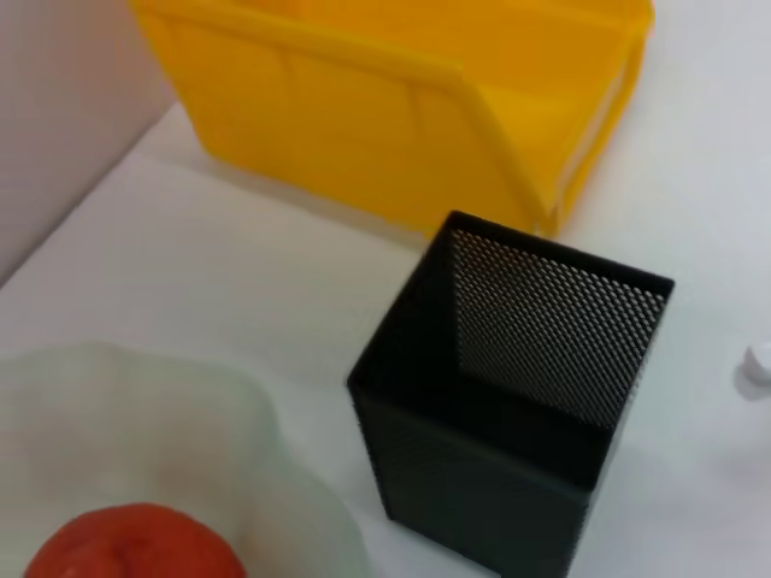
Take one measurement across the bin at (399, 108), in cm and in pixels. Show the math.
Real size: about 22.1 cm
Opposite edges: (189, 118), (618, 118)
Apparent size = 618 - 189 = 429 px
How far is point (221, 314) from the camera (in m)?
0.353
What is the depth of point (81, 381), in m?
0.301
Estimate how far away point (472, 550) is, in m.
0.266
